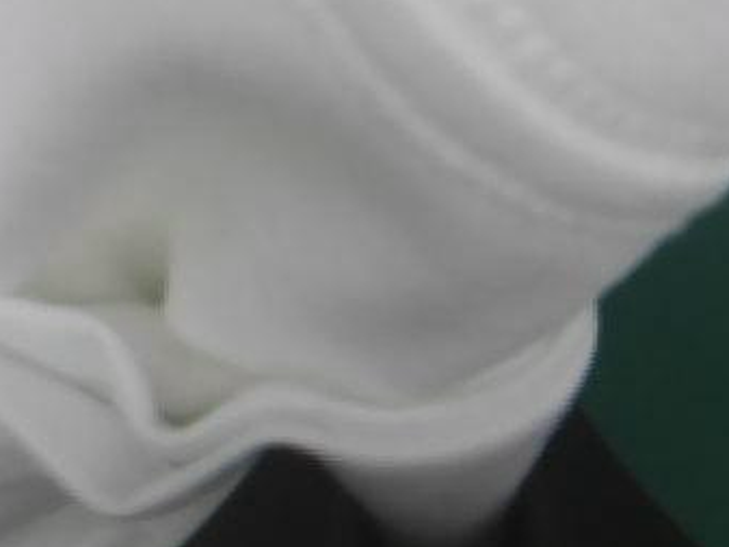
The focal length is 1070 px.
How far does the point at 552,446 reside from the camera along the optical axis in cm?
9.6

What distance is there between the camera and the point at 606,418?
0.17 metres

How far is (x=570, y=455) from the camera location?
9.5 centimetres

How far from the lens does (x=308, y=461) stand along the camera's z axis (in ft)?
0.31

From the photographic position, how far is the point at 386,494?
98mm

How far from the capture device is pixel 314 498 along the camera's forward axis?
8.9cm

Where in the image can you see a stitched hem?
[472, 1]

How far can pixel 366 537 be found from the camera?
0.09 meters
